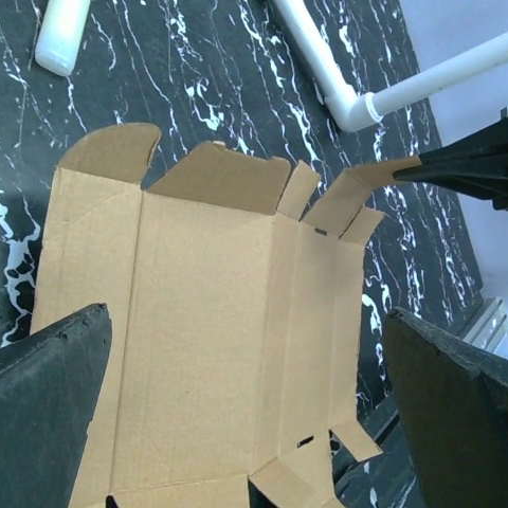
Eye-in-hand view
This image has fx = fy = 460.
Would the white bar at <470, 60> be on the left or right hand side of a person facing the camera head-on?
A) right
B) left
B)

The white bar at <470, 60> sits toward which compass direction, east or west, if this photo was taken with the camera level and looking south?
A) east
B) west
B)

